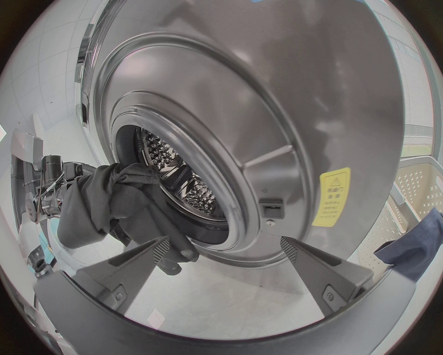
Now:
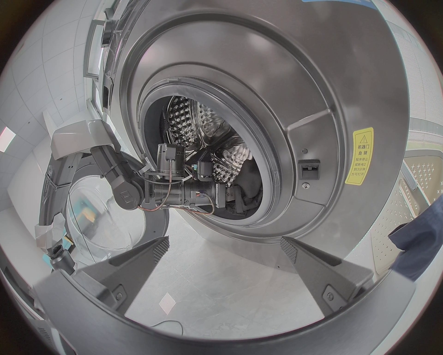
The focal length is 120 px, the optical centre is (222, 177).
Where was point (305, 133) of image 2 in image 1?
[264, 171]
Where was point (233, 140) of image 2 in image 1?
hidden
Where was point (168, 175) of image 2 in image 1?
moved
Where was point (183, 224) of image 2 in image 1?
hidden
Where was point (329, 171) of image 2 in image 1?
[293, 212]
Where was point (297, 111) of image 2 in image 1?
[252, 148]
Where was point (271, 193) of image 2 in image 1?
[236, 226]
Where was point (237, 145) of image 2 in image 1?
hidden
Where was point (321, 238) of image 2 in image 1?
hidden
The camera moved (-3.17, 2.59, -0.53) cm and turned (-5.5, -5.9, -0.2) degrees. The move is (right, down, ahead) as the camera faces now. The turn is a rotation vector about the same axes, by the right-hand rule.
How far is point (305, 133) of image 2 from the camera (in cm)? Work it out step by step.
In image 1: (264, 171)
Lens distortion: too large to triangulate
Depth by eye ≈ 8.7 cm
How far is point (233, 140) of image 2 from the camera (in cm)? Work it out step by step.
In image 1: hidden, so can't triangulate
Depth by eye ≈ 47.7 cm
